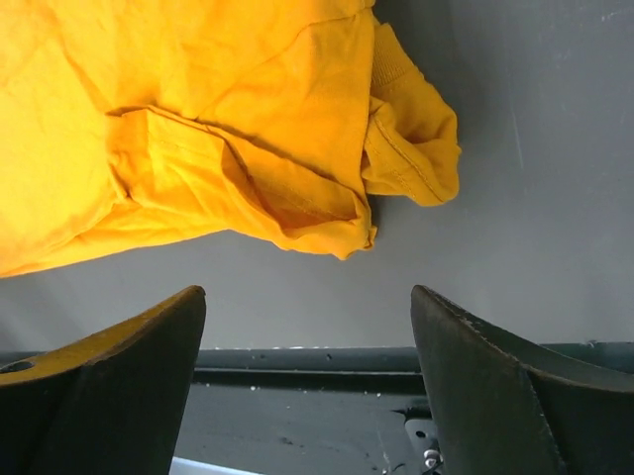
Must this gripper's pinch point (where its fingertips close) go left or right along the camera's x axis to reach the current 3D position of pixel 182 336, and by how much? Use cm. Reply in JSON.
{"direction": "left", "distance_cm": 3.8}

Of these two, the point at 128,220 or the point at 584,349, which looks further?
the point at 128,220

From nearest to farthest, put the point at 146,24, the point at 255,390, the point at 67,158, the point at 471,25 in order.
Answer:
1. the point at 471,25
2. the point at 146,24
3. the point at 67,158
4. the point at 255,390

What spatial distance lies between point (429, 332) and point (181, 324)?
79 mm

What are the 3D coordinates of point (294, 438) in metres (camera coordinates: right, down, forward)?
(-0.019, 0.172, 0.336)

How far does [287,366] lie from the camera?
304mm

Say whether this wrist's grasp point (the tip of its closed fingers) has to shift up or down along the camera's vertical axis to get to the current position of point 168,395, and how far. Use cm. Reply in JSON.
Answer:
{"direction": "down", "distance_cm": 2.4}

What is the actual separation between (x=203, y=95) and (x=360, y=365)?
19.8 centimetres

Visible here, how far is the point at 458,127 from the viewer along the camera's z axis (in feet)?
0.554

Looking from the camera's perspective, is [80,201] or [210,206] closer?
[210,206]

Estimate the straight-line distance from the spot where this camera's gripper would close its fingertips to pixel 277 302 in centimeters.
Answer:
12.0

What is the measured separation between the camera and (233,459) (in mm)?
397

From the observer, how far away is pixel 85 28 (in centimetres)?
19.8

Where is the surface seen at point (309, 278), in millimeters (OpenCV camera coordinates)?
(-5, 24, 243)

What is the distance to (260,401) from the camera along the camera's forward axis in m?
0.327

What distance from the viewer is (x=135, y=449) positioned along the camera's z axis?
90mm

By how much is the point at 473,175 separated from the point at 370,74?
0.071 m

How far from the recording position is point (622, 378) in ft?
0.216

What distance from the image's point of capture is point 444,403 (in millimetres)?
111

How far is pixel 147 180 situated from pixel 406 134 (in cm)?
14.6

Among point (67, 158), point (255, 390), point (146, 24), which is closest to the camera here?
point (146, 24)

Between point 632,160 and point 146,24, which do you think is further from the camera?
point 146,24

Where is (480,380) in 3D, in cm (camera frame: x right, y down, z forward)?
(3.7, 3.2, 8.8)

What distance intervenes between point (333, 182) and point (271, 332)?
5.71 inches

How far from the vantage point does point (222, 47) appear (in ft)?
0.547

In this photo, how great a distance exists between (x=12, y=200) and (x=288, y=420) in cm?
29.1

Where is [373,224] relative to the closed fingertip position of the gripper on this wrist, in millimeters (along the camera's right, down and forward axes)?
(34, -29, 58)
